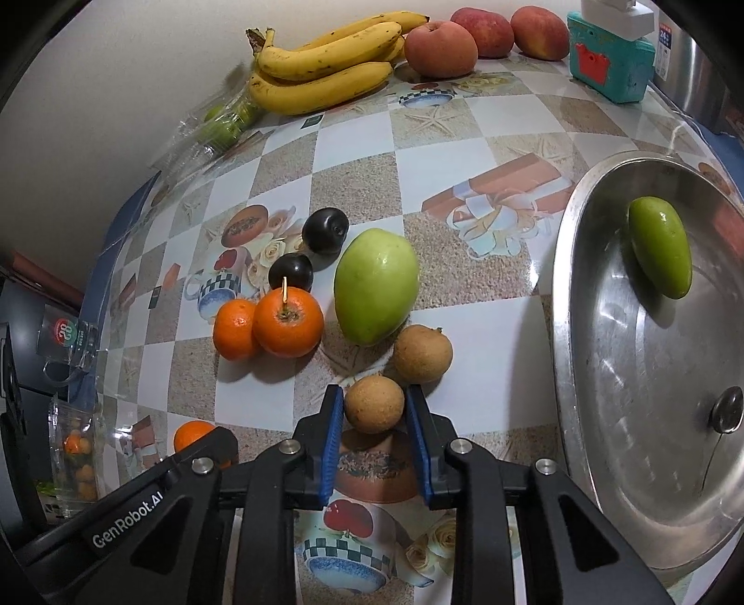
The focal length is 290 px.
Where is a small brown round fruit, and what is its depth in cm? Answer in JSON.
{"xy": [374, 404], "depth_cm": 11.1}
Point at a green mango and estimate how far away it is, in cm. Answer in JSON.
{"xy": [375, 286], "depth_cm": 11.4}
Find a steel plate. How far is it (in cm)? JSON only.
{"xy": [604, 419], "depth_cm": 9.1}
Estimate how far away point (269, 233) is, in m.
0.196
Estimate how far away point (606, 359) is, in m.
0.099
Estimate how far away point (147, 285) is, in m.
0.250
